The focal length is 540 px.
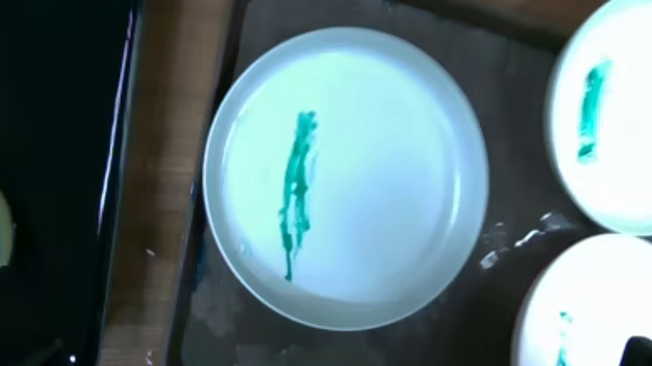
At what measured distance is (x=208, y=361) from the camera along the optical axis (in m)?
0.328

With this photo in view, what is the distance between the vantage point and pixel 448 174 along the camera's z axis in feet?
1.209

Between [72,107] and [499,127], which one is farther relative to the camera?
[499,127]

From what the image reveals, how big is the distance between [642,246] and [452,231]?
0.521 ft

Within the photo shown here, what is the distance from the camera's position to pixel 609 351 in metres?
0.407

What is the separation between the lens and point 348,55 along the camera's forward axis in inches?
13.56

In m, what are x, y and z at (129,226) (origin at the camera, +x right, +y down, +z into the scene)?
(-0.113, 0.025, 0.318)

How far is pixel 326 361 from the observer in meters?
0.351

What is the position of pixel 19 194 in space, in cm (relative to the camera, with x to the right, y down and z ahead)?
(-16.6, 0.6, 29.9)

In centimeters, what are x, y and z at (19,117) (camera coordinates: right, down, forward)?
(-16.7, -3.5, 30.0)

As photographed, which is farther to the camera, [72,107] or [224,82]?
[224,82]

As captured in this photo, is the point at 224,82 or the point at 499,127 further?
the point at 499,127

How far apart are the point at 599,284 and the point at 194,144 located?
31.2cm

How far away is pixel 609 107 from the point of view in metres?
0.405

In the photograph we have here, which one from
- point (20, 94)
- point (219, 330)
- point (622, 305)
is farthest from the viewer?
point (622, 305)

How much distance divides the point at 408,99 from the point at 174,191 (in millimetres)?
161

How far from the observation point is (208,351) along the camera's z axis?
0.328 meters

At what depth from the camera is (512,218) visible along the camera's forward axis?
0.390 metres

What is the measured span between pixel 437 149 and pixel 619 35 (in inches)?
6.67

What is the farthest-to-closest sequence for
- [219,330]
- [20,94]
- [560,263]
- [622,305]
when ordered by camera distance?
[622,305] > [560,263] > [219,330] > [20,94]

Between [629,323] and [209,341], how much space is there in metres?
0.320

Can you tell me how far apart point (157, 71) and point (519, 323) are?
0.288m

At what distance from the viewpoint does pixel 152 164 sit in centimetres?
32.2
